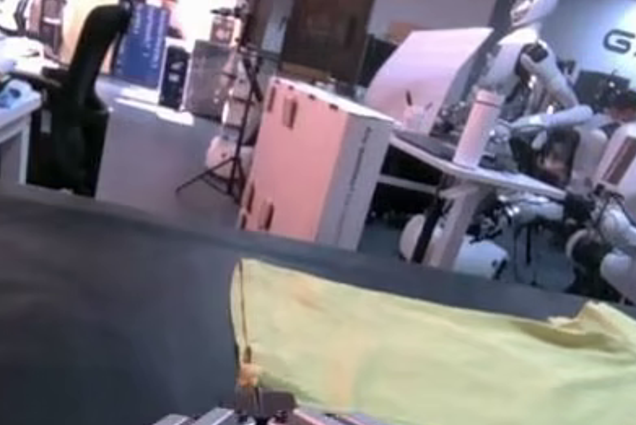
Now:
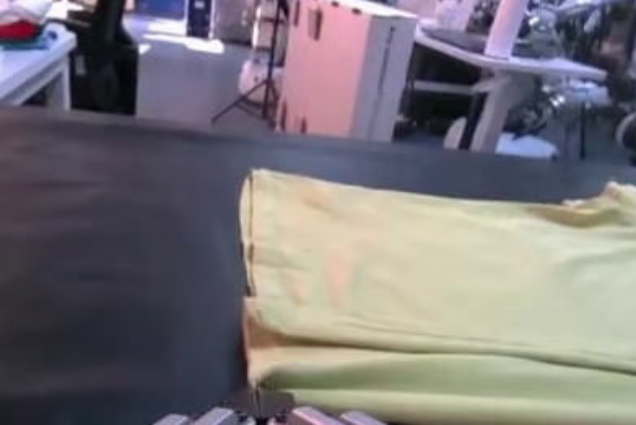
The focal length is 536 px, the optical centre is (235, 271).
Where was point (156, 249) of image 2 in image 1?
[96, 396]
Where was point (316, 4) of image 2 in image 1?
[292, 94]
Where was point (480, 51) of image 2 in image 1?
[448, 158]
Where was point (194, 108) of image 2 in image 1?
[159, 176]
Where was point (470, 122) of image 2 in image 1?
[429, 220]
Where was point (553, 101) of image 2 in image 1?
[509, 211]
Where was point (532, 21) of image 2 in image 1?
[490, 134]
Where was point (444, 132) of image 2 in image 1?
[402, 226]
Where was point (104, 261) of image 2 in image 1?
[21, 413]
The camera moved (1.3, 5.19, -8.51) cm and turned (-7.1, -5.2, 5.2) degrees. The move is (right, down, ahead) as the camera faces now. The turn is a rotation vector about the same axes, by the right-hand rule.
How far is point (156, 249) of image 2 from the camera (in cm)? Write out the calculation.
Match in image 1: (96, 396)
Lens distortion: small
Corrected for the turn = (96, 396) rotated by (7.1, 5.2, -5.2) degrees = (158, 335)
Parallax in y = 335 - 249 = 86 px
Pixels from centre = 335 - 271 = 64 px
Depth = (focal length · move down - pixels from centre · move ahead) / parallax = (536 · 5.19 - 64 · (-8.51)) / 86 = (2781.84 - (-544.64)) / 86 = 3326.48 / 86 = 38.7 cm
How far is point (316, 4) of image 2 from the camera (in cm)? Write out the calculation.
Match in image 1: (292, 94)
Lens distortion: small
Corrected for the turn = (292, 94) rotated by (7.1, 5.2, -5.2) degrees = (325, 7)
Parallax in x = 325 - 316 = 9 px, too small to triangulate
Estimated depth ≈ 148.6 cm
